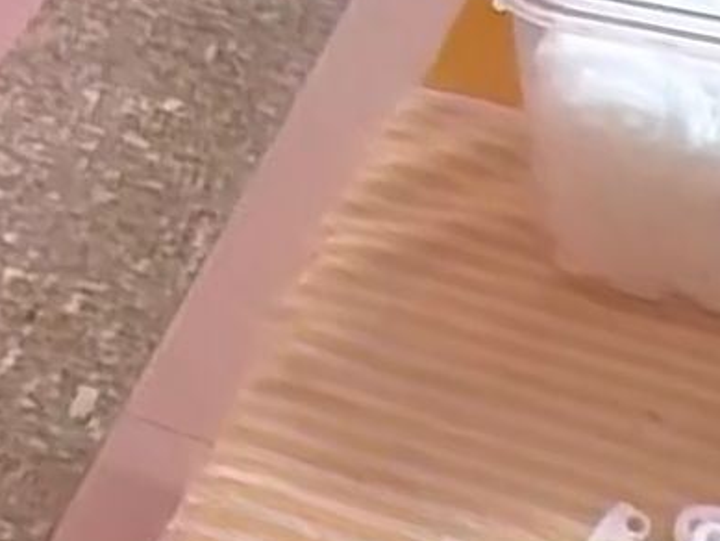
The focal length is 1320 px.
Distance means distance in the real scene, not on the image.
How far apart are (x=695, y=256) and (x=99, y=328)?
70.6 centimetres

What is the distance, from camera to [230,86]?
1.137 metres

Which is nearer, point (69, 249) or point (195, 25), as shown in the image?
point (69, 249)

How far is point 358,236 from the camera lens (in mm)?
415

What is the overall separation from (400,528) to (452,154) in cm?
12.9

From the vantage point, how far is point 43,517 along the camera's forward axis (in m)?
0.929

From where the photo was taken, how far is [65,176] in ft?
3.549

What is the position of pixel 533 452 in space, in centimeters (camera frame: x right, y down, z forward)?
(5.0, 5.2, 37.4)

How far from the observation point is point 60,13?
1190 millimetres

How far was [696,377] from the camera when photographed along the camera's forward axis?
0.382 metres

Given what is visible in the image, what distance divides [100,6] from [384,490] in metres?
0.895

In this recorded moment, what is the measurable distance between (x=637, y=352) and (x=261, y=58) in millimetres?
827

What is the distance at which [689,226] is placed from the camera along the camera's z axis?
348mm

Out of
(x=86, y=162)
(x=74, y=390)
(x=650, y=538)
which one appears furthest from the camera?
(x=86, y=162)

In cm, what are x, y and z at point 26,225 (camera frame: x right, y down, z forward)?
(-25.8, -3.5, 105.9)

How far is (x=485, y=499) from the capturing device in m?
0.366

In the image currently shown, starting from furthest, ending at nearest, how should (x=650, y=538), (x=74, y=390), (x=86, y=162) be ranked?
(x=86, y=162)
(x=74, y=390)
(x=650, y=538)

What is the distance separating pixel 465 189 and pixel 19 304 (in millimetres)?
663

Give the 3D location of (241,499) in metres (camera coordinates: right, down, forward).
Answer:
(-0.033, 0.063, 0.369)

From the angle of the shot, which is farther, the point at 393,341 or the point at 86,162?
the point at 86,162

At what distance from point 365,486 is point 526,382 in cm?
5.6

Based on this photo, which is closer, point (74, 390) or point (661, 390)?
point (661, 390)

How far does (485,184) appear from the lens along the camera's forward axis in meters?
0.430
